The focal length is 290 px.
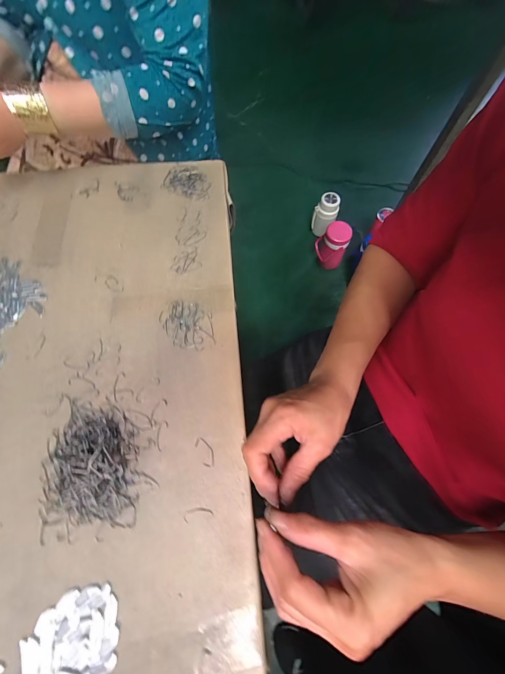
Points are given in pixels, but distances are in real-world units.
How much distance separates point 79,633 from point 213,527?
0.16 metres

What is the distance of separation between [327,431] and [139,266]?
0.38 metres

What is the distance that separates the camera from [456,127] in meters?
0.65

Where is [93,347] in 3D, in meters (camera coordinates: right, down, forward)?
(-0.223, 0.015, 0.408)

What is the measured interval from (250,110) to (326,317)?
150.5cm

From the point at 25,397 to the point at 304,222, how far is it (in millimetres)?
1480

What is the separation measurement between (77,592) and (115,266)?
411mm

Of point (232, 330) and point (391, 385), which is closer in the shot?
point (391, 385)

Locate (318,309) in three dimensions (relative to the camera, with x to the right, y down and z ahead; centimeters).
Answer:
(29.3, -12.4, 128.8)

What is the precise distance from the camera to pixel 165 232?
480 mm

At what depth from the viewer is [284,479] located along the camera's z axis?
0.25m

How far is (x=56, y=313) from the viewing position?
42.8cm

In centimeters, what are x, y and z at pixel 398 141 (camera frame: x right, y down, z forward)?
(90.3, -121.0, 179.2)

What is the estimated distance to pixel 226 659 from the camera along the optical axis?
28.8cm

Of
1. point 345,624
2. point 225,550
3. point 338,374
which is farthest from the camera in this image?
point 225,550

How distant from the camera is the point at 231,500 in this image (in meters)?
0.34

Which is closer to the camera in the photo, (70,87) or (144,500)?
(144,500)

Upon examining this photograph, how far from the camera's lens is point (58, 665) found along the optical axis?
11.28 inches

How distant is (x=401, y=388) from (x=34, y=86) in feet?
2.01

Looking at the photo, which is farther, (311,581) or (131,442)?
(131,442)

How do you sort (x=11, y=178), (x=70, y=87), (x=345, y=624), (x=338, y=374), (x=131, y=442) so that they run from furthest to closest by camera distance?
1. (x=11, y=178)
2. (x=70, y=87)
3. (x=131, y=442)
4. (x=338, y=374)
5. (x=345, y=624)

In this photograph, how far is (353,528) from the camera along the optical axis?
19.8 cm

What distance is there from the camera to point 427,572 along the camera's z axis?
18.7cm
